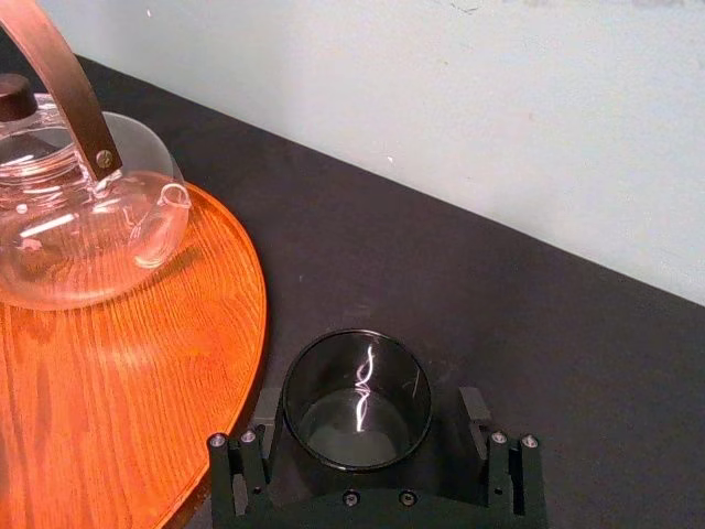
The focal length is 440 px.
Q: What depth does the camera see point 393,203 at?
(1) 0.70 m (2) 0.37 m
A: 2
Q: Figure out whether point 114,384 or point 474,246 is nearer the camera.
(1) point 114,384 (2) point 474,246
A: 1
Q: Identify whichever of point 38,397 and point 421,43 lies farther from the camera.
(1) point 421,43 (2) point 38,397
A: 1
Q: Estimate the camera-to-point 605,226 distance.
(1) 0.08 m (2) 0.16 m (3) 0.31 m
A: 3
